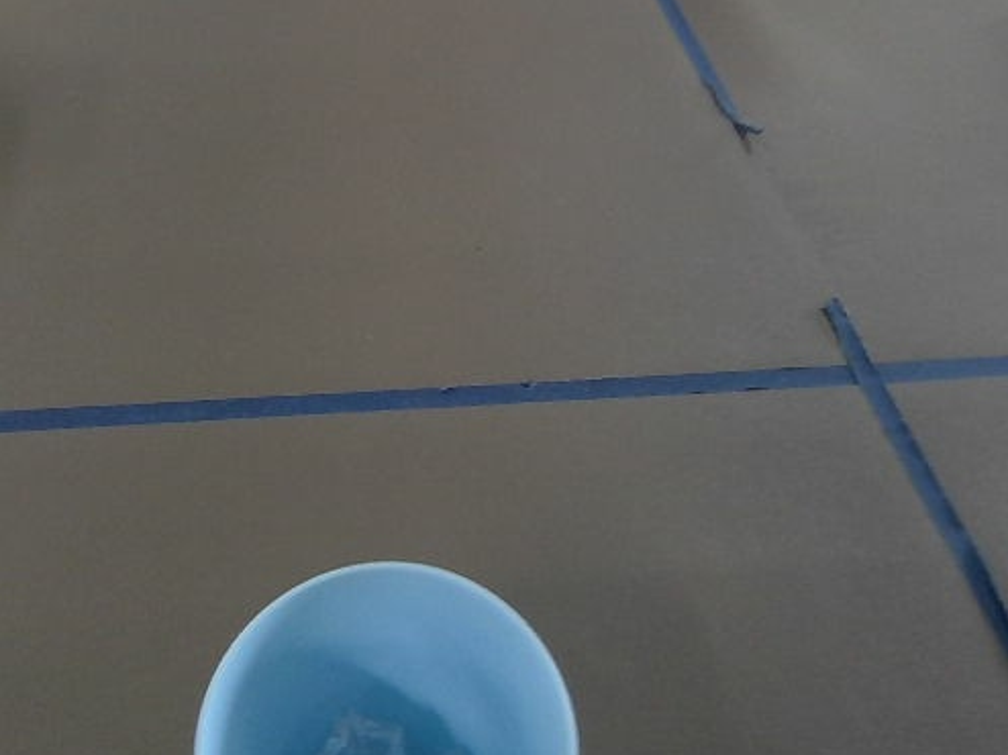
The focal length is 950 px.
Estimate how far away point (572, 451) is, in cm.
34.3
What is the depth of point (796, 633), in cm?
29.9
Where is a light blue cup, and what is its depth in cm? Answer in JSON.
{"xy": [384, 702], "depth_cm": 24.1}
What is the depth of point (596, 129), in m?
0.475
